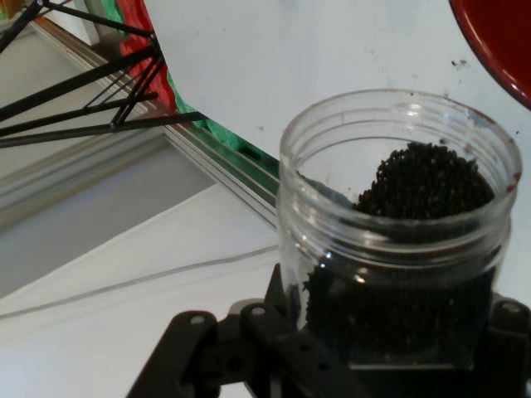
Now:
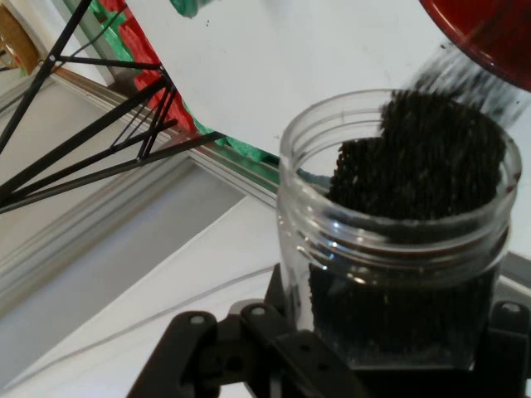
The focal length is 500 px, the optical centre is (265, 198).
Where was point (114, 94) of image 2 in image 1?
[96, 55]
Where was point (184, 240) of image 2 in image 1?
[145, 216]
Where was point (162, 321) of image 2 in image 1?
[112, 295]
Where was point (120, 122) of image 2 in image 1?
[96, 85]
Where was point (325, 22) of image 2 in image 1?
[337, 18]
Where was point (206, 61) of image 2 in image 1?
[202, 37]
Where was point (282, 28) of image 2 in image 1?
[290, 16]
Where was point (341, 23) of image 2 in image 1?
[353, 22]
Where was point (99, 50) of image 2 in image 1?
[90, 5]
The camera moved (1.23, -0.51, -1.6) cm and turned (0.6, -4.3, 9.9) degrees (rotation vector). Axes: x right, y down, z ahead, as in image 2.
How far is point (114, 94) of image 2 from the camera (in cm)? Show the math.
Same point in image 1: (96, 55)
Lens distortion: small
Without the rotation = (96, 55) rotated by (-0.6, 4.3, -9.9) degrees = (116, 91)
Disparity in y = 91 − 94 = -3 px, too small to triangulate
Estimated depth ≈ 172.1 cm
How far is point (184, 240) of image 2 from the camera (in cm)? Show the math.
Same point in image 1: (145, 216)
Lens distortion: small
Without the rotation = (145, 216) rotated by (-0.6, 4.3, -9.9) degrees = (189, 238)
Disparity in x = 189 − 184 = 5 px, too small to triangulate
Estimated depth ≈ 98.6 cm
